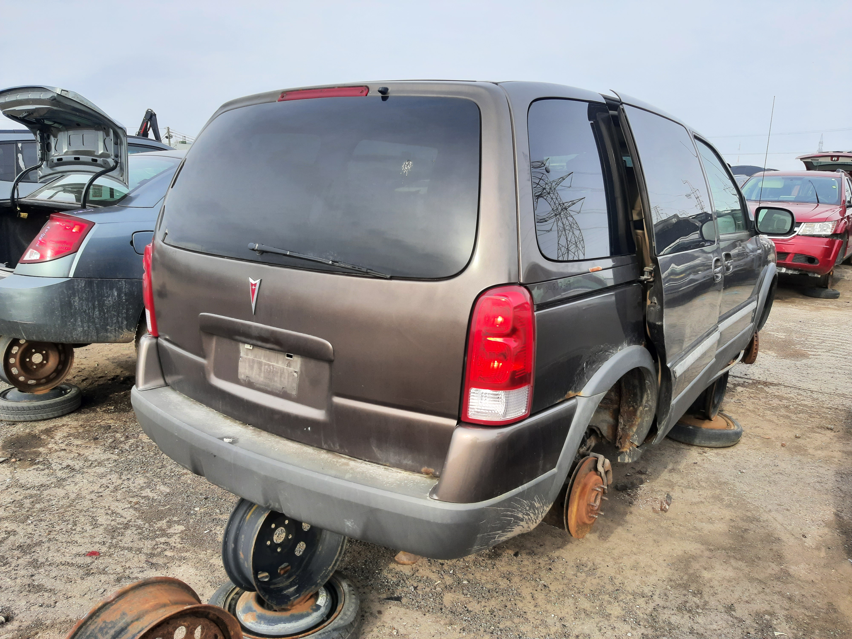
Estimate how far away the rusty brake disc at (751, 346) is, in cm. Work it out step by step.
Endpoints: (757, 331), (747, 364)
Physical span ≈ 24.7 cm
Span in pixels = sqrt((757 - 747)^2 + (364 - 331)^2) = 34 px
Focal length ≈ 640 px
Distance = focal length * physical span / span in pixels = 640 * 24.7 / 34 = 464.9 cm
